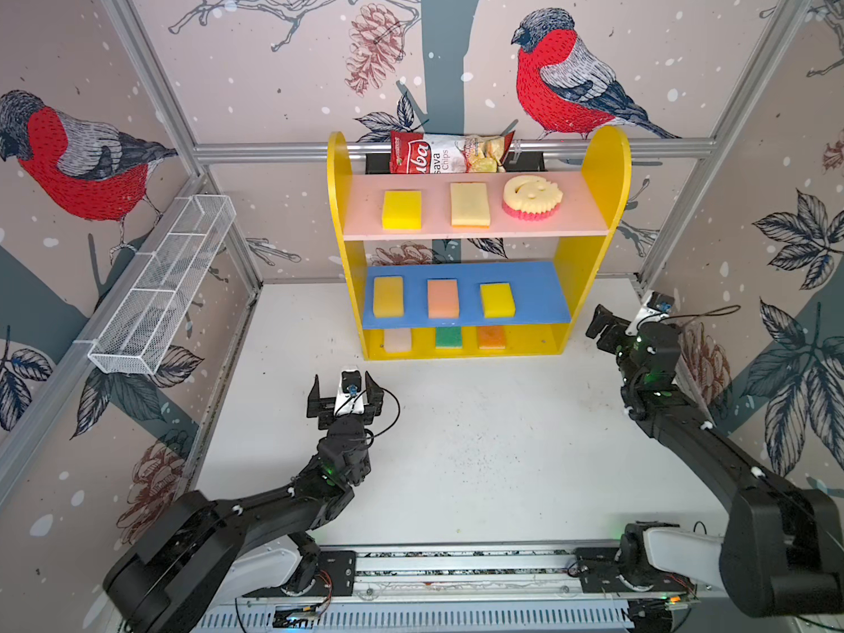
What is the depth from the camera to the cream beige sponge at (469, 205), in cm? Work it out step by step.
Actual span ≈ 7.8 cm
Edge pixels: (448, 205), (490, 205)
Span in the image = 490 - 448 = 42 px
Focal length ≈ 410 px
Depth = focal length · actual span / span in the image = 410 · 7.8 / 42 = 76.1 cm
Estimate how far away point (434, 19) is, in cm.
78.8
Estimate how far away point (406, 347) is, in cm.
104.4
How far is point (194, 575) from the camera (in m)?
0.419
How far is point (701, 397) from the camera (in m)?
1.031
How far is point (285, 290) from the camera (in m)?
1.239
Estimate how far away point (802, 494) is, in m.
0.435
